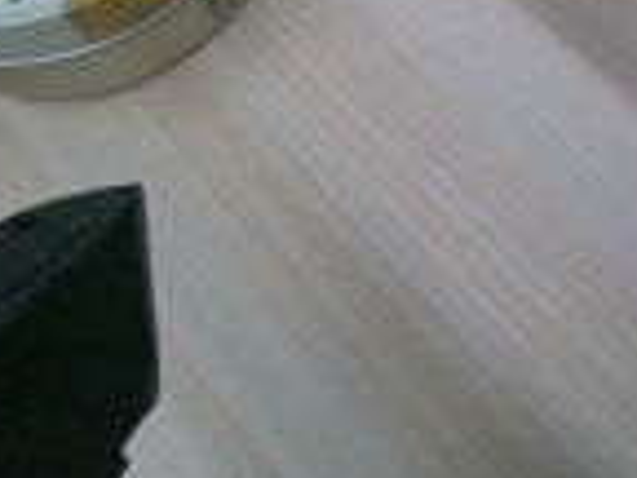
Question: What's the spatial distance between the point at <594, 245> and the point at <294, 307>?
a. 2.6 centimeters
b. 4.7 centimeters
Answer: b.

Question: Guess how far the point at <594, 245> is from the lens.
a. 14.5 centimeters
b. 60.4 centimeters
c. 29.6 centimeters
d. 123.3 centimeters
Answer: a.

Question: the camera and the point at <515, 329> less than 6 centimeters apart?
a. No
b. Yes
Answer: a.

